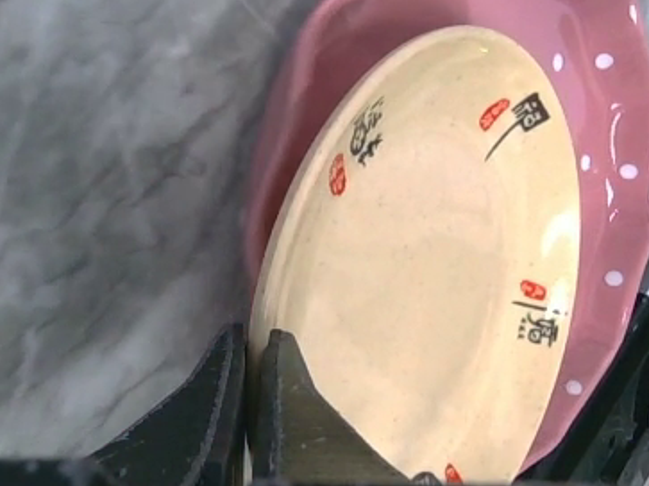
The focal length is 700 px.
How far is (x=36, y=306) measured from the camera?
15.8 cm

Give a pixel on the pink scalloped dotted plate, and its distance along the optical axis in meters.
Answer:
(580, 61), 0.260 meters

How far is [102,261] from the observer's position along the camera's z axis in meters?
0.17

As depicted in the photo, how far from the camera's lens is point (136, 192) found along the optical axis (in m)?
0.17

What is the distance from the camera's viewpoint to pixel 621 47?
262mm

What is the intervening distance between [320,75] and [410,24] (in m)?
0.04

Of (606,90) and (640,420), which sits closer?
(606,90)

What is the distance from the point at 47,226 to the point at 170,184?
3.2 centimetres

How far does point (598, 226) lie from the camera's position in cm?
28.5

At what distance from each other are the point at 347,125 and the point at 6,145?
0.07 metres

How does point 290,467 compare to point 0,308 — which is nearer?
point 290,467

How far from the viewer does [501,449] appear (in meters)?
0.23

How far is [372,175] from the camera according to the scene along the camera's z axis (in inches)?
7.00

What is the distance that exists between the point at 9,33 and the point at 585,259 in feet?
0.75

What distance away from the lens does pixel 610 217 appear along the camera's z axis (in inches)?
11.26

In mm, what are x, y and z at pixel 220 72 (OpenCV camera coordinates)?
(-27, -43, 179)

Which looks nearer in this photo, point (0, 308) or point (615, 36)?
point (0, 308)

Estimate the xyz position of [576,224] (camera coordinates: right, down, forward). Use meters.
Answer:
(0.084, -0.006, 0.236)
